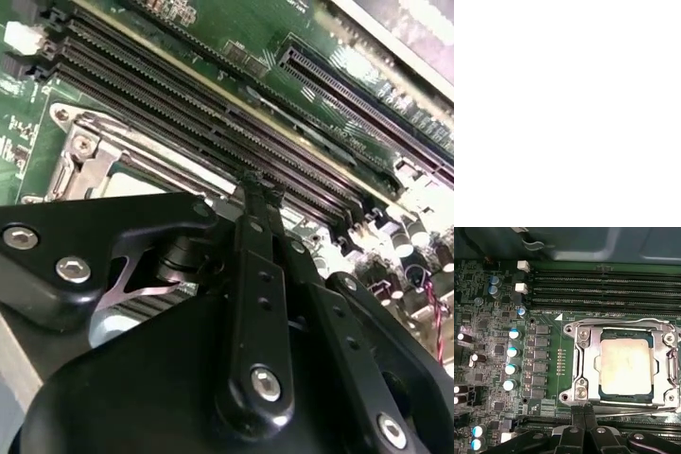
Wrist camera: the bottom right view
Estimate depth: the cpu located at column 624, row 365.
Answer:
Roughly 170mm.
Wider than 78mm? I mean the cpu located at column 624, row 365. (Y/N)
Answer:
N.
How far does the camera sit from the cover located at column 671, row 366?
Answer:
Roughly 171mm.
How far is the cover located at column 671, row 366 away from the cpu located at column 624, row 365?
Answer:
Roughly 37mm.
